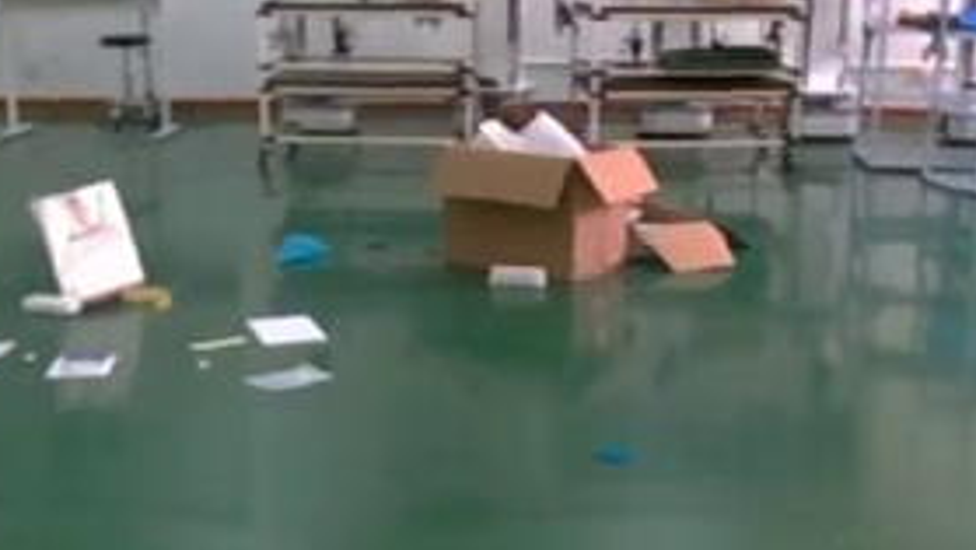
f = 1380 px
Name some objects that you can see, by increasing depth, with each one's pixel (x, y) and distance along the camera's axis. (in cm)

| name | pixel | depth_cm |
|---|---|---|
| white paper sheet | [288, 331] | 410.4 |
| flattened cardboard box | [571, 218] | 420.6 |
| black stool | [148, 110] | 720.0 |

